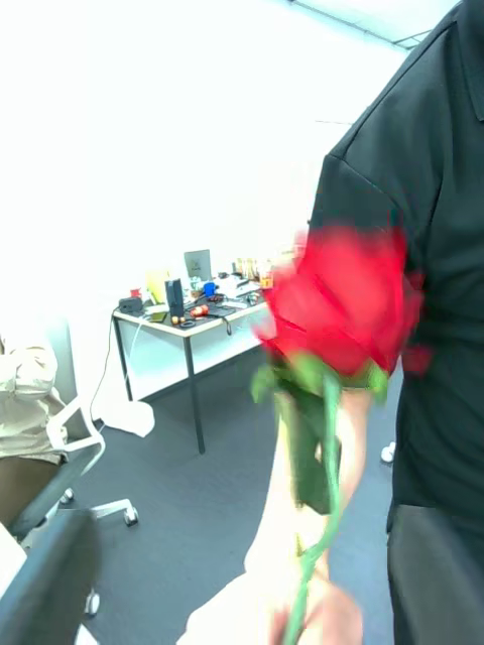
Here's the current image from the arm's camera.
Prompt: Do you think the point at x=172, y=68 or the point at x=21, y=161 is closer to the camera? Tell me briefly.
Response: the point at x=21, y=161

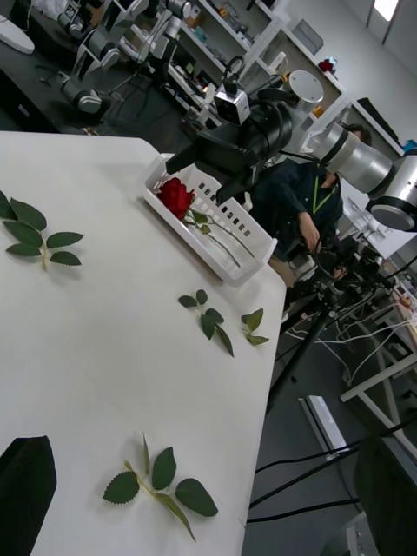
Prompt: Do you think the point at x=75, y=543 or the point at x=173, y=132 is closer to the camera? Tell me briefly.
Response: the point at x=75, y=543

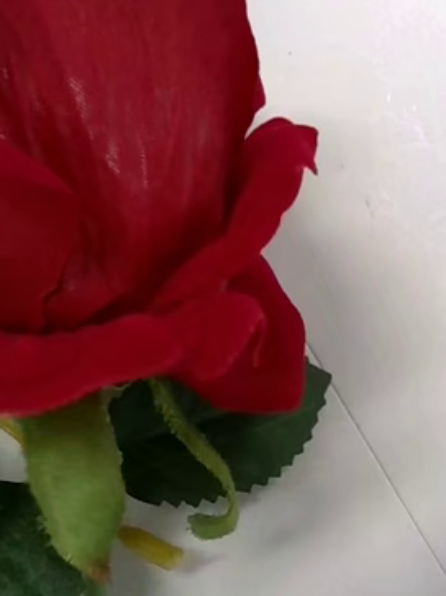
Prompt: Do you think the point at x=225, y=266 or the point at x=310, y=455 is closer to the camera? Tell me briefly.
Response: the point at x=225, y=266

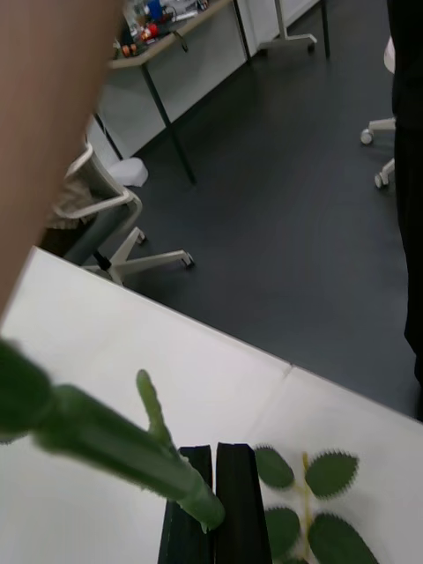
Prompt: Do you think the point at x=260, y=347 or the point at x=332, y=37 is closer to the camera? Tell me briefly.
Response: the point at x=260, y=347

